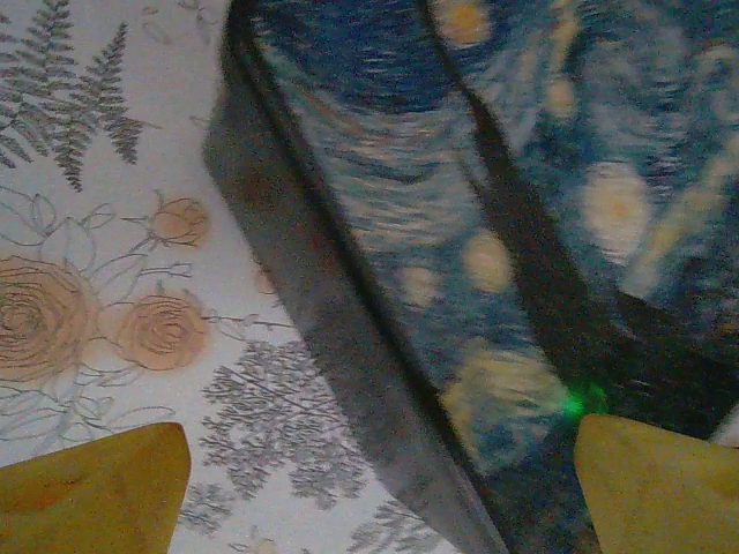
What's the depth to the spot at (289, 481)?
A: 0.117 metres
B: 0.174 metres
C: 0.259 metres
B
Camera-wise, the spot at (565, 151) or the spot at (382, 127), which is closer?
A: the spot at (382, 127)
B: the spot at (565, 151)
A
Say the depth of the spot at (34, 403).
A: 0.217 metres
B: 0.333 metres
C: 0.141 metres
C
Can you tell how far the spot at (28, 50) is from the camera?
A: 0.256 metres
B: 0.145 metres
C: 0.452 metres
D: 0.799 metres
B
